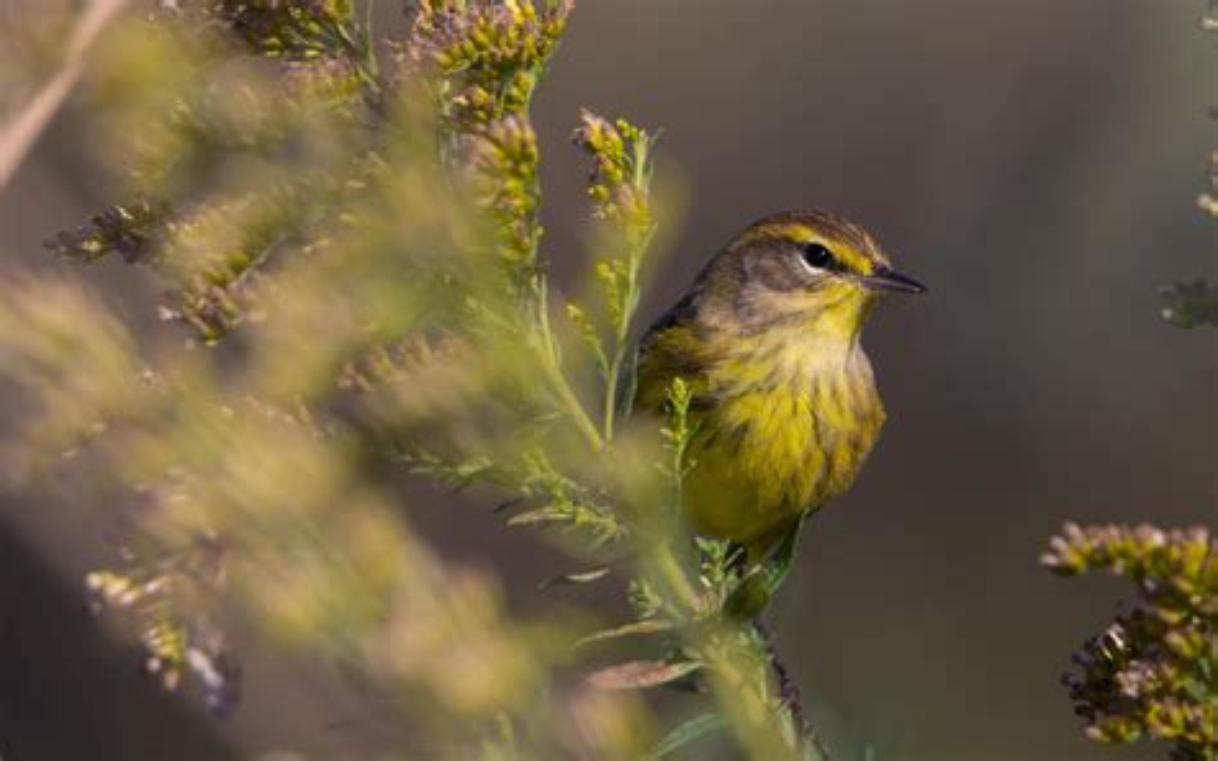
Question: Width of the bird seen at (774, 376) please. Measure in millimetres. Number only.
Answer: 41

